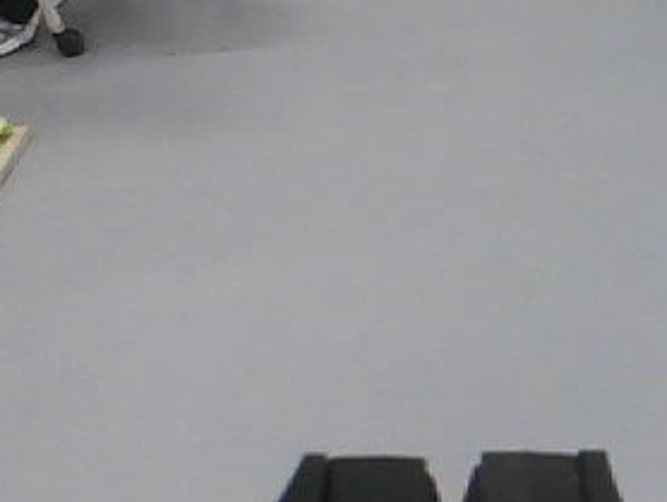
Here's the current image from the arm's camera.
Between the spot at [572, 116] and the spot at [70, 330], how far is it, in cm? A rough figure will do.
86 centimeters
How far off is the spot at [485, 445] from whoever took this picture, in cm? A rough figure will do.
136 centimeters
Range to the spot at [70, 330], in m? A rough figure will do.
1.69 meters
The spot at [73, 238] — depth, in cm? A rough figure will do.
188 centimeters
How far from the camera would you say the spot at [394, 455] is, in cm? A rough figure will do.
138 centimeters
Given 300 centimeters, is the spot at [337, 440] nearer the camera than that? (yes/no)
Yes
